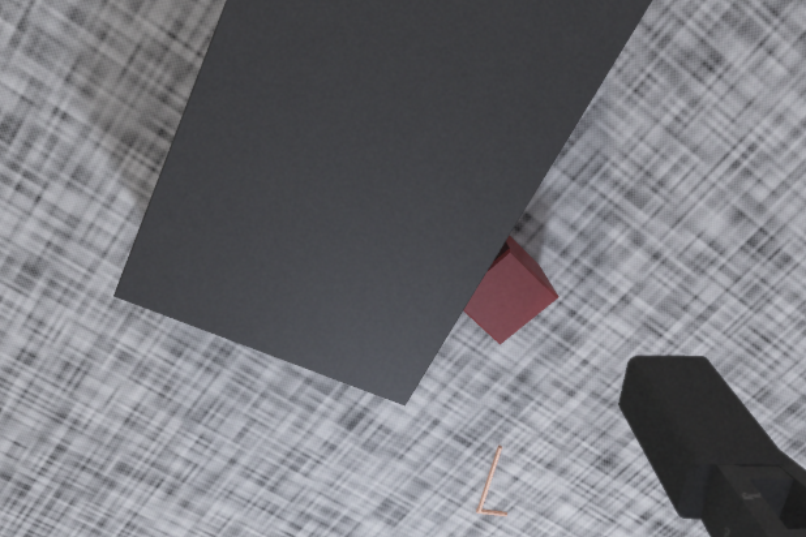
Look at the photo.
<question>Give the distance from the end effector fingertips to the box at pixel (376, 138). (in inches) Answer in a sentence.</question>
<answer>From the fingertips, the distance to the box at pixel (376, 138) comes to 8.2 in.</answer>
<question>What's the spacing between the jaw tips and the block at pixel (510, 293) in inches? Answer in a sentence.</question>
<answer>The gap from the gripper tips to the block at pixel (510, 293) is around 11.1 in.</answer>
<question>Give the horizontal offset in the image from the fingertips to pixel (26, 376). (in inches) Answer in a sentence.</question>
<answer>The lateral shift required before the jaws line up with pixel (26, 376) is 7.0 in to the left.</answer>
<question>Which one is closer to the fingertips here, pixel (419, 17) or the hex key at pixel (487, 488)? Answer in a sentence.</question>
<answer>When pixel (419, 17) and the hex key at pixel (487, 488) are compared by distance to the fingertips, the closer is pixel (419, 17).</answer>
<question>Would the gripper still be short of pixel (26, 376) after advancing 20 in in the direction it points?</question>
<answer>no</answer>
